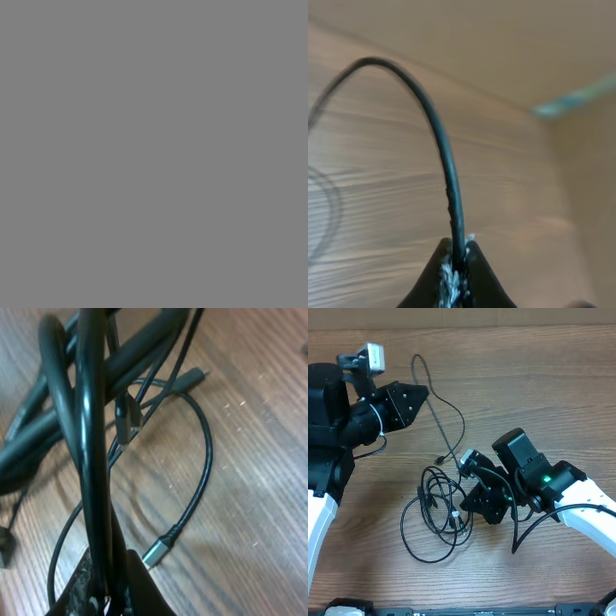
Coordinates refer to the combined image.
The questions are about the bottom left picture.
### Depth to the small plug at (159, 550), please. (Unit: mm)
Its depth is about 207 mm.

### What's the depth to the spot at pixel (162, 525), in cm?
That's 21.2 cm.

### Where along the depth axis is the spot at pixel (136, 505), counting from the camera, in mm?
Roughly 222 mm.

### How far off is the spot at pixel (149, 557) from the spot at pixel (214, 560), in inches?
Around 1.8 in.

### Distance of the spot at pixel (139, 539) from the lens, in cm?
Close to 21.6 cm.

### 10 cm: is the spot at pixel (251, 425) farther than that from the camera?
Yes

